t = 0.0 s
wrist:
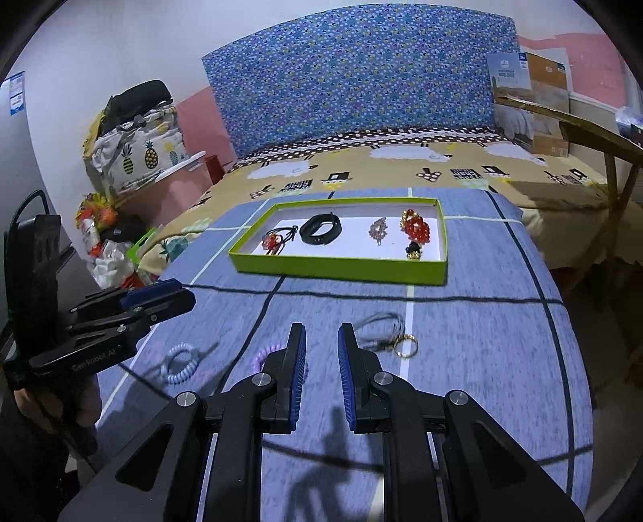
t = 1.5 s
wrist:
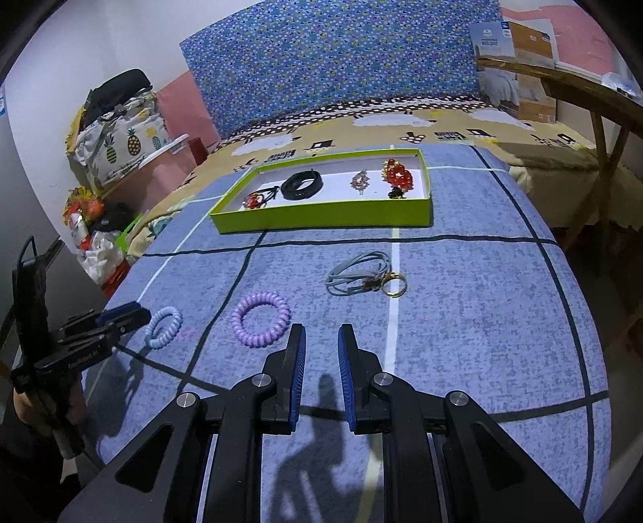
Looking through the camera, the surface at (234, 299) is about 22.6 cm away.
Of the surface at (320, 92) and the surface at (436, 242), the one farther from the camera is the surface at (320, 92).
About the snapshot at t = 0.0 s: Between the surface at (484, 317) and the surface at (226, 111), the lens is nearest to the surface at (484, 317).
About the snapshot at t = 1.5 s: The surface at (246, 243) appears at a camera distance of 29.4 cm.
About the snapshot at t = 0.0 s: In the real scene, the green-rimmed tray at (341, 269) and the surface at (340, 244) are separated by 7.6 cm, point to point.
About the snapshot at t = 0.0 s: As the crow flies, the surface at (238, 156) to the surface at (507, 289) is 168.0 cm.
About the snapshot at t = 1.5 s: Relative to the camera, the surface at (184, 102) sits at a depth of 118.4 cm.
